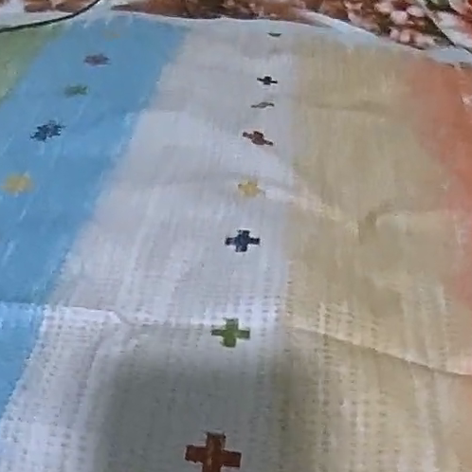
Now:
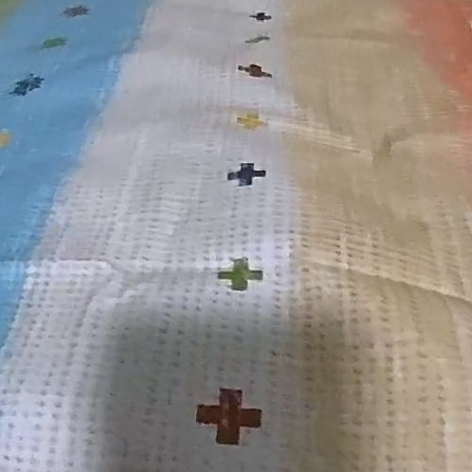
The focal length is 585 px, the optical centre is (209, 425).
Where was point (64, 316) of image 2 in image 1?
[75, 358]
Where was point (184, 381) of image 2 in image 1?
[176, 424]
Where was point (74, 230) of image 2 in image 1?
[87, 281]
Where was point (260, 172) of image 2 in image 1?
[255, 240]
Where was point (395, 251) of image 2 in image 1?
[369, 320]
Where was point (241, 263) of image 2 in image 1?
[232, 322]
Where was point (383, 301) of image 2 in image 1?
[353, 365]
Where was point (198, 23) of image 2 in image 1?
[209, 84]
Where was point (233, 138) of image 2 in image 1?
[234, 205]
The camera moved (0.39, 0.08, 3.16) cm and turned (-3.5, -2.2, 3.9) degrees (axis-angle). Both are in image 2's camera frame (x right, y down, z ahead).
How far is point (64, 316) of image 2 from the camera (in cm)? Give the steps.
Match in image 1: (75, 358)
Lens distortion: too large to triangulate
Depth ~ 20.7 cm
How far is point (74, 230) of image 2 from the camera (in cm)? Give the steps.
Match in image 1: (87, 281)
Lens distortion: too large to triangulate
Depth ~ 23.0 cm
